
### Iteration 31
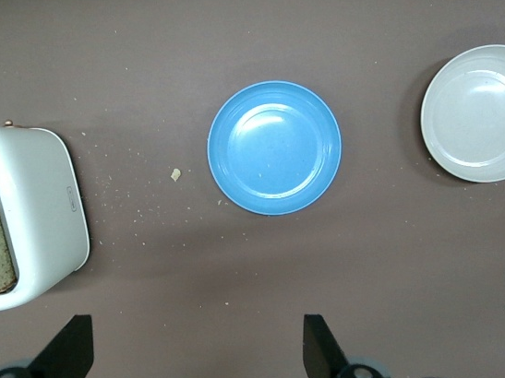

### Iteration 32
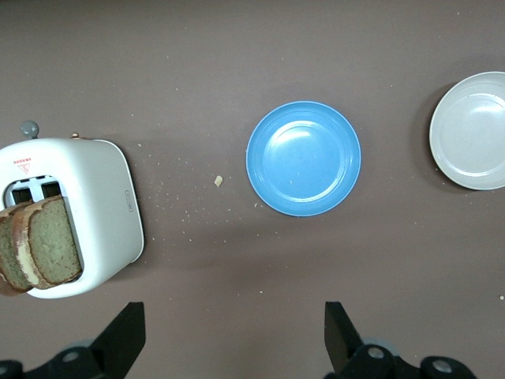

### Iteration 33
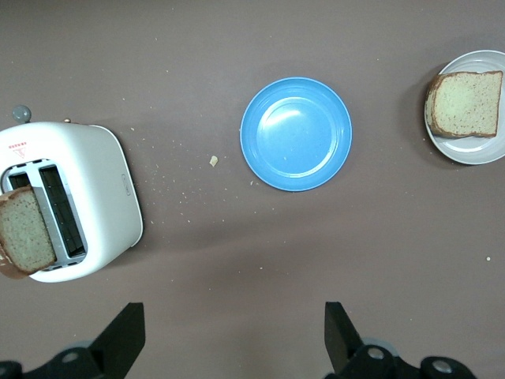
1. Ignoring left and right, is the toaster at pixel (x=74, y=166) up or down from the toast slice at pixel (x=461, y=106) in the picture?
down
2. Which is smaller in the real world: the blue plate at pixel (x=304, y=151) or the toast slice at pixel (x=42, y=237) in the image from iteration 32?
the toast slice
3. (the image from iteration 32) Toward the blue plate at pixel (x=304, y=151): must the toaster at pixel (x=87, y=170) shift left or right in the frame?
right
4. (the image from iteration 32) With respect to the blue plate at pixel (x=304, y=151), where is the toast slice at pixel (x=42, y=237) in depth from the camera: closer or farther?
closer
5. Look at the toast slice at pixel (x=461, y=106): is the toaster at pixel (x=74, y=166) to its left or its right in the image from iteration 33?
left
